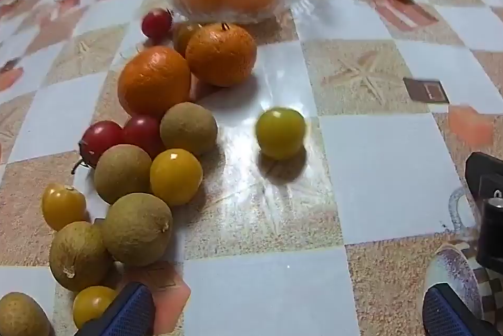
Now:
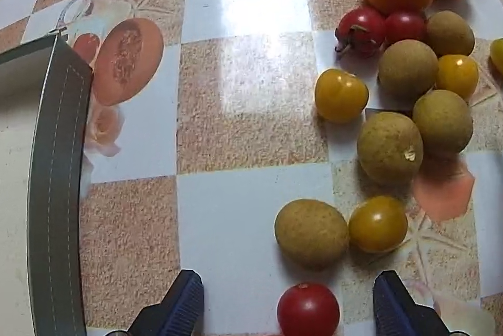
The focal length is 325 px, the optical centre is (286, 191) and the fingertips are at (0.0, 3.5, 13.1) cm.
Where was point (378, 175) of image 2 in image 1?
[63, 282]
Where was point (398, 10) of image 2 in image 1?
[137, 116]
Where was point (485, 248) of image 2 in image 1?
out of view
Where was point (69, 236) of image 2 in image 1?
out of view
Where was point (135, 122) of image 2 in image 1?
out of view
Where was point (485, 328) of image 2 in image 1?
out of view
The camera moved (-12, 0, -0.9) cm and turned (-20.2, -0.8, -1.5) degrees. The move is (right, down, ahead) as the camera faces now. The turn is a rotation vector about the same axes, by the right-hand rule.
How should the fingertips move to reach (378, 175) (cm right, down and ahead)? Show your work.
Same point in image 1: (63, 282)
Lens distortion: too large to triangulate
Depth ≈ 11.4 cm
Right of the camera = (x − centre x) × depth / focal length = (378 − 286) × 11.4 / 325 = 3.2 cm
Down from the camera = (y − centre y) × depth / focal length = (175 − 191) × 11.4 / 325 = -0.6 cm
Offset = (right, down, depth) − fingertips = (3.2, -0.6, 11.4) − (0.0, 3.5, 13.1) = (3.2, -4.1, -1.7) cm
Between the fingers? no
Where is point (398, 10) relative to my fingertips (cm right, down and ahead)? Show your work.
Same point in image 1: (137, 116)
Lens distortion: too large to triangulate
Depth ≈ 12.8 cm
Right of the camera ≈ 5.2 cm
Down from the camera ≈ -8.4 cm
Offset = (right, down, depth) − fingertips = (5.2, -8.4, 12.8) − (0.0, 3.5, 13.1) = (5.2, -11.9, -0.3) cm
Between the fingers? no
